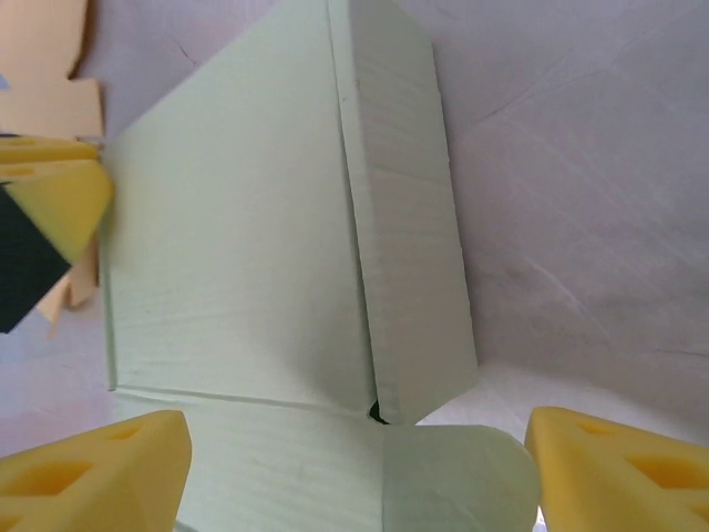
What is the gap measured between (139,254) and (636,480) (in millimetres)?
165

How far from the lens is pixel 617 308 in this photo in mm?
102

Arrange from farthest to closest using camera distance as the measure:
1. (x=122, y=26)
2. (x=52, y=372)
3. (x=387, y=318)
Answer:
(x=52, y=372), (x=122, y=26), (x=387, y=318)

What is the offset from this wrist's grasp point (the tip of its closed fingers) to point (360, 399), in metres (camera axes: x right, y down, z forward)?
(0.001, -0.007, 0.000)

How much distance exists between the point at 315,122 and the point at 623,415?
0.329ft

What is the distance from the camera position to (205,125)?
0.133 m

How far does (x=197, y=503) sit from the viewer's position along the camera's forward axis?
0.139 metres

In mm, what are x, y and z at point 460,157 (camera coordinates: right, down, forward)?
(32, -31, 125)

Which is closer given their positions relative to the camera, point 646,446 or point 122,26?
point 646,446

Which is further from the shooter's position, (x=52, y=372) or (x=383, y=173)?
(x=52, y=372)

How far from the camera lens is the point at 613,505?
0.064 metres

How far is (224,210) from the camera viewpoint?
0.127 meters

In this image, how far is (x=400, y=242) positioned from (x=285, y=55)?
0.182 ft

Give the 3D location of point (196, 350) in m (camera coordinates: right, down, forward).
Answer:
(-0.049, 0.027, 0.139)

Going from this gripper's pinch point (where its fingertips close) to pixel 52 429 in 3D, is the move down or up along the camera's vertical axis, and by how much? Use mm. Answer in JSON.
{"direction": "down", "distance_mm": 110}

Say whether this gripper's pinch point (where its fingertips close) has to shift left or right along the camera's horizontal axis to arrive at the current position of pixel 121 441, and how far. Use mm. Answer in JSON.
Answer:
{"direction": "left", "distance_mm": 42}

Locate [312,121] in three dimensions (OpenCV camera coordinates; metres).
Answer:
(-0.009, -0.034, 0.102)

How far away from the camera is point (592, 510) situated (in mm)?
69

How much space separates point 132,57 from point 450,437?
10.56 inches

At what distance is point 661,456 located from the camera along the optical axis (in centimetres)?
6.9

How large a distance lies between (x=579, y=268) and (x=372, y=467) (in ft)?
0.224

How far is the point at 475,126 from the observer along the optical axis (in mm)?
121

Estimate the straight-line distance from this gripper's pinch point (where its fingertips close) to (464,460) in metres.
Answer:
0.024

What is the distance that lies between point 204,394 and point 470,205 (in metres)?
0.099

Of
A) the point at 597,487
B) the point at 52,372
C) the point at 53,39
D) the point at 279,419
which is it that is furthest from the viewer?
the point at 52,372

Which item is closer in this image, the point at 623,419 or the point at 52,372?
the point at 623,419

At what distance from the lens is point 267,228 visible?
0.114m
